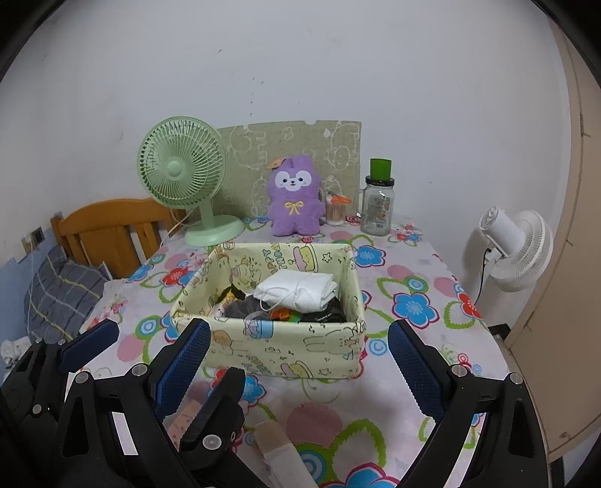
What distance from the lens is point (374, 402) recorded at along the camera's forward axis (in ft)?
0.682

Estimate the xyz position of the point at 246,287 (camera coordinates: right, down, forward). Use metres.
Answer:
(-0.083, 0.048, 0.358)

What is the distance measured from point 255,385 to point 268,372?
0.081 feet

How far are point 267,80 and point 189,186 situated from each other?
0.363m

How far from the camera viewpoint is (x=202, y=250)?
1.745ft

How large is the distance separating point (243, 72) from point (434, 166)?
0.619 metres

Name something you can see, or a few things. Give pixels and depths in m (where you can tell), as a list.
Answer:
- yellow cartoon-print fabric box (293, 353): 0.213 m
- folded white cloth (301, 287): 0.251 m
- white floor fan (518, 248)
- purple plush toy (295, 197): 0.542 m

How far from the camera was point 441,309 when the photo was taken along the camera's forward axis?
0.319 m

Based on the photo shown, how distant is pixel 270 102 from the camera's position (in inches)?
20.70

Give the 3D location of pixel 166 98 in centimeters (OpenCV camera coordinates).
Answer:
(-40.8, -49.1, 50.1)

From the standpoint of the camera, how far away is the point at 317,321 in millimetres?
242

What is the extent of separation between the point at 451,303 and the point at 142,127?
95.0 centimetres

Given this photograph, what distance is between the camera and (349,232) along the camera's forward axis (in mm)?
573

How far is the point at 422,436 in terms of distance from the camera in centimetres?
15.9

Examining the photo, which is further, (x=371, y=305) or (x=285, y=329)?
(x=371, y=305)

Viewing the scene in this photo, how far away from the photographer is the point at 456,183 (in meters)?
0.591

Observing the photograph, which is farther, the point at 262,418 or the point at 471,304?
the point at 471,304

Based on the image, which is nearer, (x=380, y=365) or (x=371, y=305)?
(x=380, y=365)
